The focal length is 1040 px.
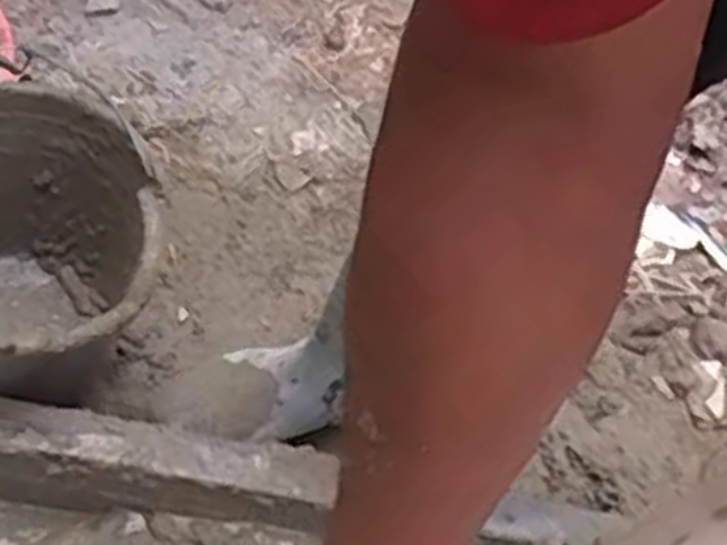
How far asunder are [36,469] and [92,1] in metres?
0.78

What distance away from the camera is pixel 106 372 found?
1.01 meters

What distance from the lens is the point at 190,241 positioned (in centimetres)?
115.8

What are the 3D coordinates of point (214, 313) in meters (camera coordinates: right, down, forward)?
(-0.159, 0.043, 1.095)

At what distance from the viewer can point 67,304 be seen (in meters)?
1.04

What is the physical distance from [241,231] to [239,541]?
43.1cm

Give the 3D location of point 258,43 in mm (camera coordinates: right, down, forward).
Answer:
(-145, -315, 1421)

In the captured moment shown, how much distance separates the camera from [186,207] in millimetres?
1193

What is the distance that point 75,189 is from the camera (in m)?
1.00

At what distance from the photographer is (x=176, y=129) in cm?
127.3

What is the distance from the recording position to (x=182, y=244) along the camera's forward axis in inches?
45.27

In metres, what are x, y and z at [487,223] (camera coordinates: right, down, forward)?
(0.040, -0.017, 0.361)

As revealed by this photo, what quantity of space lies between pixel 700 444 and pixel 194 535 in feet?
1.94

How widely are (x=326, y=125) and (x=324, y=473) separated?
0.60 m

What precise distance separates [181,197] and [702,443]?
24.56 inches

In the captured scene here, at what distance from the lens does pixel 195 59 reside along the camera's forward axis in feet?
4.48

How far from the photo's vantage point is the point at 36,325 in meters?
1.02
